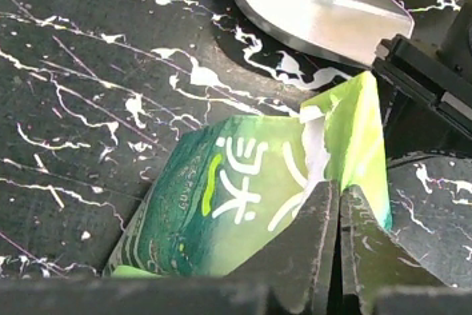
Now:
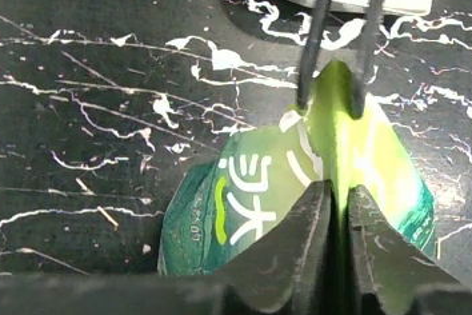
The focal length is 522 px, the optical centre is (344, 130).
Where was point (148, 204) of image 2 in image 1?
[98, 193]
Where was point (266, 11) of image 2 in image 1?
[250, 42]
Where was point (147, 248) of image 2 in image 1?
[86, 235]
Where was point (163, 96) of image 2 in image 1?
[137, 97]
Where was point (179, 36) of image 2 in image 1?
[165, 47]
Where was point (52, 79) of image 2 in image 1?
[36, 58]
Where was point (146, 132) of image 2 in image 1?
[113, 126]
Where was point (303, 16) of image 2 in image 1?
[283, 54]
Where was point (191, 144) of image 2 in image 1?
[153, 146]
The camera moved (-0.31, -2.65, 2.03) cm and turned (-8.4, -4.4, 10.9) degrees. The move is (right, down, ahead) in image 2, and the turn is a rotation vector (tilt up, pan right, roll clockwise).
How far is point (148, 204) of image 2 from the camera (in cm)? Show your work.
Same point in image 1: (98, 193)
Lens distortion: small
Without the rotation = (98, 193) rotated by (8.4, 4.4, -10.9) degrees = (156, 155)
Shift in y = 155 - 204 = -49 px
Pixels from centre = 155 - 130 = 25 px
Depth = (focal length * move down - pixels from centre * move ahead) / shift = (522 * (-2.65) - 25 * 2.03) / (-49) = (-1383.3 - 50.75) / (-49) = -1434.05 / (-49) = 29.3 cm
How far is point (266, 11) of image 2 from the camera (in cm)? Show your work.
Same point in image 1: (250, 42)
Lens distortion: small
Without the rotation = (250, 42) rotated by (8.4, 4.4, -10.9) degrees = (266, -21)
Shift in y = -21 - 11 = -32 px
Pixels from centre = -21 - 130 = -151 px
Depth = (focal length * move down - pixels from centre * move ahead) / shift = (522 * (-2.65) - (-151) * 2.03) / (-32) = (-1383.3 - (-306.53)) / (-32) = -1076.77 / (-32) = 33.6 cm
